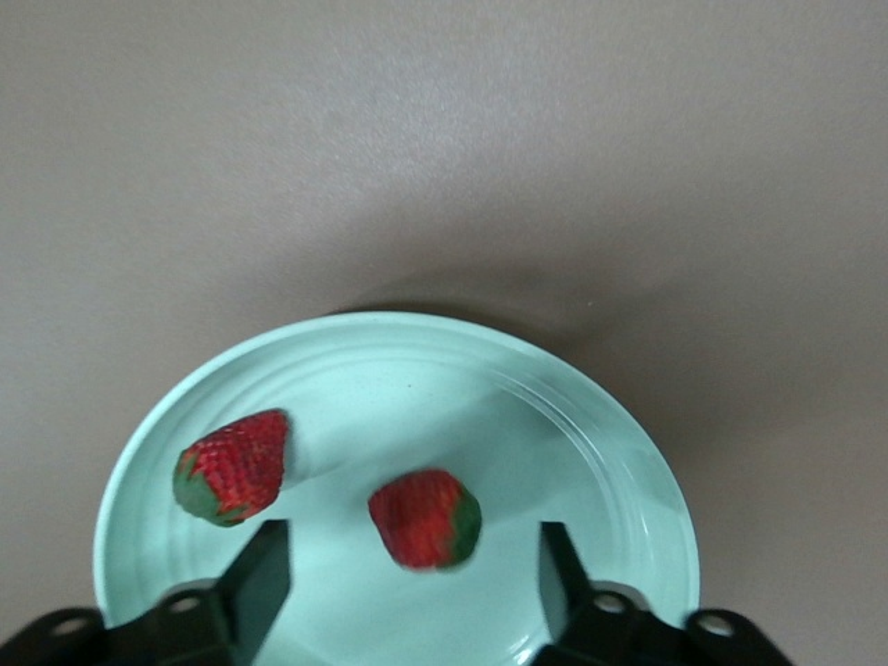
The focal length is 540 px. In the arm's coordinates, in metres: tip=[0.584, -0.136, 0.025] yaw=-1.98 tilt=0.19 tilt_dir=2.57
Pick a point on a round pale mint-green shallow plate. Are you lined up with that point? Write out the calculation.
Round pale mint-green shallow plate: at (390, 394)
Going straight down, the gripper lands at: (414, 542)
Error right in the picture ~ -0.010 m
Error up in the picture ~ 0.037 m
Picture right, in the arm's axes = (cos(yaw), sin(yaw)) = (cos(-1.98), sin(-1.98)) = (-0.398, -0.917)
Picture up, in the arm's axes = (-sin(yaw), cos(yaw)) = (0.917, -0.398)
Move = error right * picture right + error up * picture up = -0.010 * (-0.398, -0.917) + 0.037 * (0.917, -0.398) = (0.038, -0.006) m
Target = tip + move = (0.584, -0.136) + (0.038, -0.006) = (0.622, -0.142) m
Distance to move = sqrt(0.038**2 + (-0.006)**2) = 0.038 m
Lined up (within 0.02 m)? 0.038 >= 0.02, so no
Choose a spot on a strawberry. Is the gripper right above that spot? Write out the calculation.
Strawberry: at (229, 472)
Going straight down, the gripper lands at: (414, 542)
Error right in the picture ~ -0.055 m
Error up in the picture ~ 0.023 m
Picture right, in the arm's axes = (cos(yaw), sin(yaw)) = (cos(-1.98), sin(-1.98)) = (-0.398, -0.917)
Picture up, in the arm's axes = (-sin(yaw), cos(yaw)) = (0.917, -0.398)
Move = error right * picture right + error up * picture up = -0.055 * (-0.398, -0.917) + 0.023 * (0.917, -0.398) = (0.043, 0.041) m
Target = tip + move = (0.584, -0.136) + (0.043, 0.041) = (0.627, -0.095) m
Distance to move = sqrt(0.043**2 + 0.041**2) = 0.059 m
Lined up (within 0.02 m)? 0.059 >= 0.02, so no
